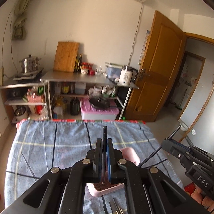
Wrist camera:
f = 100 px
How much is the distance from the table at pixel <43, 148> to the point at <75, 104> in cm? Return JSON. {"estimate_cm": 123.1}
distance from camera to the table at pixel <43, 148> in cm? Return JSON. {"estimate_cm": 34.5}
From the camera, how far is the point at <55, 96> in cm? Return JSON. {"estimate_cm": 136.5}
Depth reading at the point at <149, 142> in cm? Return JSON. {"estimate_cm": 51.8}
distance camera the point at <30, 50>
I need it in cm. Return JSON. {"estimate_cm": 98.7}
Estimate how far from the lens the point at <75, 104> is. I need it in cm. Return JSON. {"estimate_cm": 153.7}
